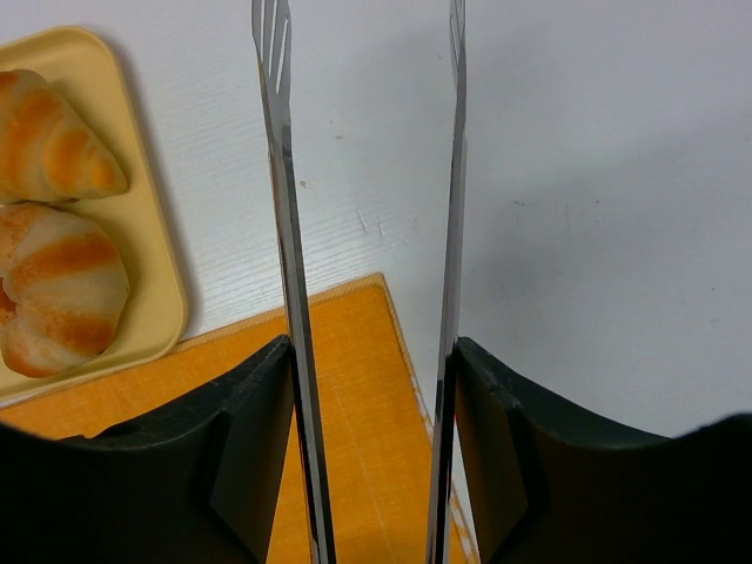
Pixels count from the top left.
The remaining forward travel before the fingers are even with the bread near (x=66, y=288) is 87 millimetres.
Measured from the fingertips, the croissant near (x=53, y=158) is 245 millimetres away.
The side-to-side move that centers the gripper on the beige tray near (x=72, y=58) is 197 millimetres to the left.
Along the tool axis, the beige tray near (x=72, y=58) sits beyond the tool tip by 221 millimetres.
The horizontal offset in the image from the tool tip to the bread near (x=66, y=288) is 178 millimetres to the left.
